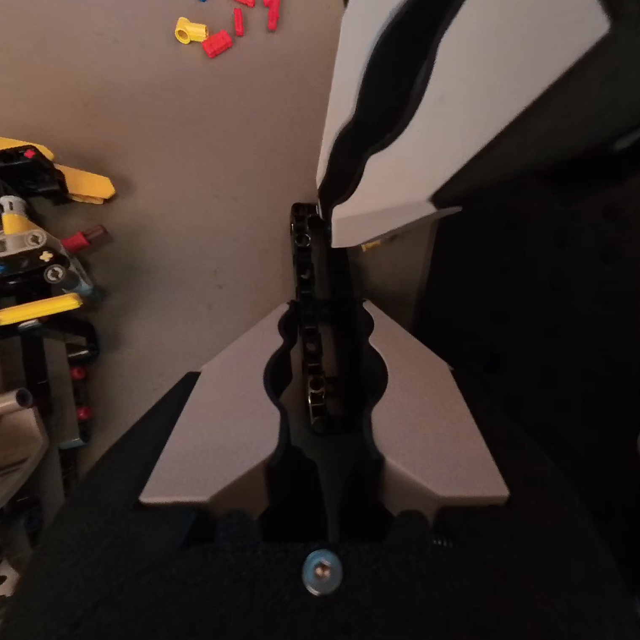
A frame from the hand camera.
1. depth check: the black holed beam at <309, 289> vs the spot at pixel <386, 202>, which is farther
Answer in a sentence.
The black holed beam at <309, 289> is further away.
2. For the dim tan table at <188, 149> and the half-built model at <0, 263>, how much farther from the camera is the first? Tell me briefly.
Looks like 5cm.
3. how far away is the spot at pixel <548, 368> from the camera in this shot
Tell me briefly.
13cm, roughly.
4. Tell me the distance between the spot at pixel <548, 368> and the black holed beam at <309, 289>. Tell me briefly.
Roughly 10cm in a straight line.
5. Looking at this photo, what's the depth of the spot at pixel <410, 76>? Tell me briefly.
Looks like 10cm.
